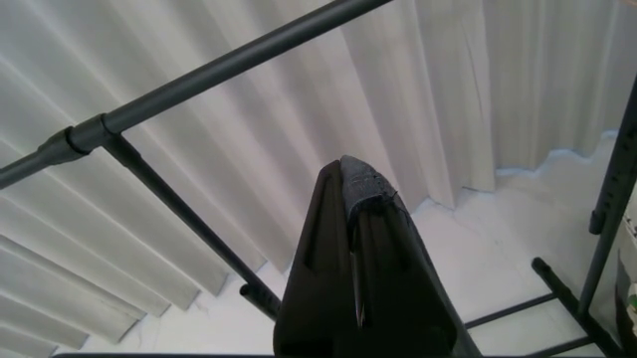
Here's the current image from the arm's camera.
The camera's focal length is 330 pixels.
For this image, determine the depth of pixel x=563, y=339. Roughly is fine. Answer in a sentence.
The depth of pixel x=563, y=339 is 38 in.

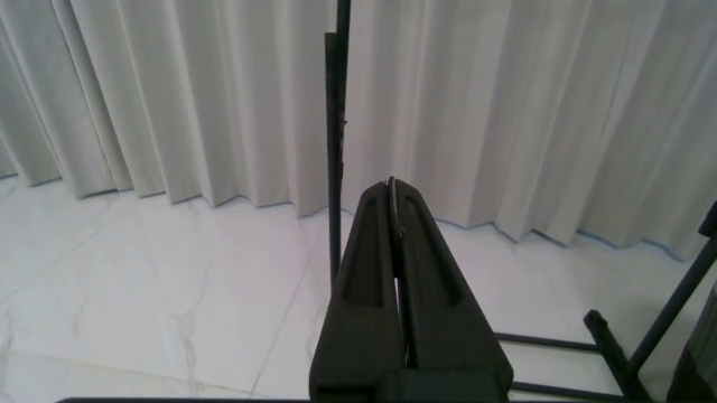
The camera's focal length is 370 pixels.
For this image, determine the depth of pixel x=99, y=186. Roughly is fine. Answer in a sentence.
The depth of pixel x=99, y=186 is 60 in.

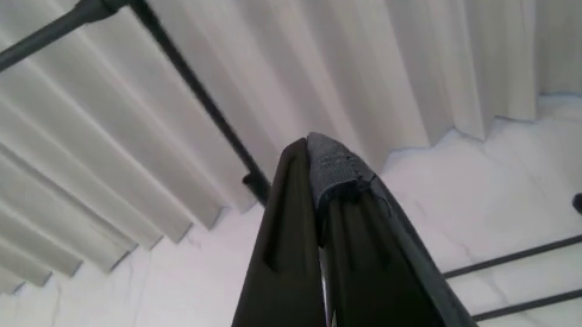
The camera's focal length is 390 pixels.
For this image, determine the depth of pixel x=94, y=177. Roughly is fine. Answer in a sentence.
The depth of pixel x=94, y=177 is 59 in.

